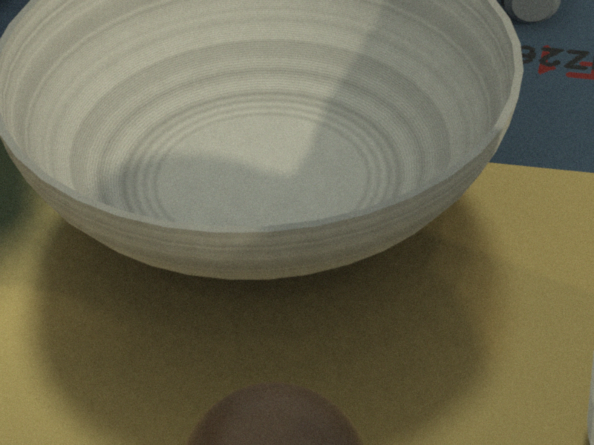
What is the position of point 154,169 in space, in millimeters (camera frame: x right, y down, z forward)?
(-54, -20, 698)

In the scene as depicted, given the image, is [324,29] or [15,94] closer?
[15,94]

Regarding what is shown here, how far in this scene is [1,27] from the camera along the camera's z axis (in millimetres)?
784

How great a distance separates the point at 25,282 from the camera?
658mm

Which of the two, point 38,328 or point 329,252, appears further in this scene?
point 38,328

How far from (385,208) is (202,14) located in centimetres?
17.6

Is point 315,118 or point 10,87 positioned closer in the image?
point 10,87

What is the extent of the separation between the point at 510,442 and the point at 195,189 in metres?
0.167

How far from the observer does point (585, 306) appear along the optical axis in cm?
63.8

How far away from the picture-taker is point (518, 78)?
0.643 m

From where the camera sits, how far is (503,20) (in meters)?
0.671

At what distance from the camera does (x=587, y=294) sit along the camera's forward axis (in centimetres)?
64.3

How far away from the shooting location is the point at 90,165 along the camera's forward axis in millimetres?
687

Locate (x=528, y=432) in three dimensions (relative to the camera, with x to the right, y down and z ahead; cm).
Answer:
(7.5, 6.8, 59.4)

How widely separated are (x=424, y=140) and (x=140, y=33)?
0.123 m

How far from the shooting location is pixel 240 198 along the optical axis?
68.4 cm

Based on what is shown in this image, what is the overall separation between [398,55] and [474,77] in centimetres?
4.3

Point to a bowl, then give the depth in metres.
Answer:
(255, 123), 0.719 metres
